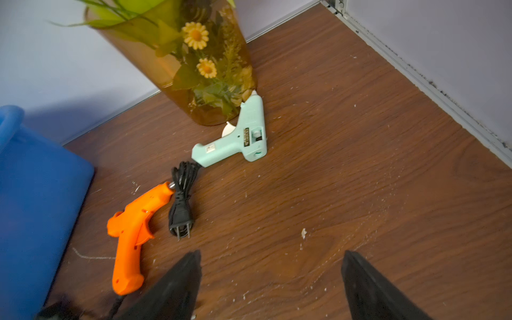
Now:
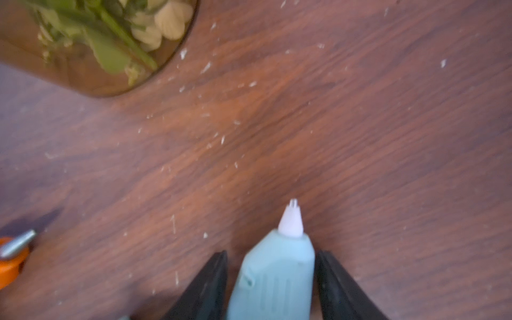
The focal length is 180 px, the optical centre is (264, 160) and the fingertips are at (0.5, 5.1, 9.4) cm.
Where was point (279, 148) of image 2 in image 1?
[291, 140]
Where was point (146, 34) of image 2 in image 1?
[237, 101]
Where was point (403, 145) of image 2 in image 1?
[341, 135]
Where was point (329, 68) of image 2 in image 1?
[310, 109]
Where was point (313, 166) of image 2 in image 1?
[305, 145]
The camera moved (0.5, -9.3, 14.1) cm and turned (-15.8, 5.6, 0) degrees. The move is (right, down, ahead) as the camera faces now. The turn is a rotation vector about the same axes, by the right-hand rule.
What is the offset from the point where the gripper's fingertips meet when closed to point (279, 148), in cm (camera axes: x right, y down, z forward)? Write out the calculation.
Same point in image 1: (291, 140)
Lens distortion: small
Corrected for the turn = (291, 140) rotated by (15.8, -5.6, 0) degrees = (274, 87)
Disparity in y = 87 - 148 = -61 px
Pixels from centre = 87 - 160 = -73 px
Depth = (focal length × move down - pixels from centre × move ahead) / disparity = (180 × (-9.3) - (-73) × 14.1) / (-61) = (-1674 - (-1029.3)) / (-61) = -644.7 / (-61) = 10.6 cm
Right of the camera = (x - centre x) × depth / focal length = (279 - 264) × 10.6 / 180 = 0.9 cm
Down from the camera = (y - centre y) × depth / focal length = (148 - 160) × 10.6 / 180 = -0.7 cm
Offset = (right, down, depth) - fingertips = (0.9, -0.7, 10.6) - (0.5, 5.1, 9.4) = (0.4, -5.8, 1.2) cm
Would closing now pinch that exact spot? no
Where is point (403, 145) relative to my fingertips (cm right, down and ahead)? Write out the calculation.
Same point in image 1: (341, 135)
Lens distortion: small
Corrected for the turn = (341, 135) rotated by (15.8, -5.6, 0) degrees = (326, 83)
Disparity in x = 326 - 403 = -77 px
Pixels from centre = 326 - 264 = 62 px
Depth = (focal length × move right - pixels from centre × move ahead) / disparity = (180 × 0.5 - 62 × 14.1) / (-77) = (90 - 874.2) / (-77) = -784.2 / (-77) = 10.2 cm
Right of the camera = (x - centre x) × depth / focal length = (403 - 264) × 10.2 / 180 = 7.9 cm
Down from the camera = (y - centre y) × depth / focal length = (145 - 160) × 10.2 / 180 = -0.8 cm
Offset = (right, down, depth) - fingertips = (7.9, -0.8, 10.2) - (0.5, 5.1, 9.4) = (7.4, -5.9, 0.8) cm
Would closing now pinch that exact spot? no
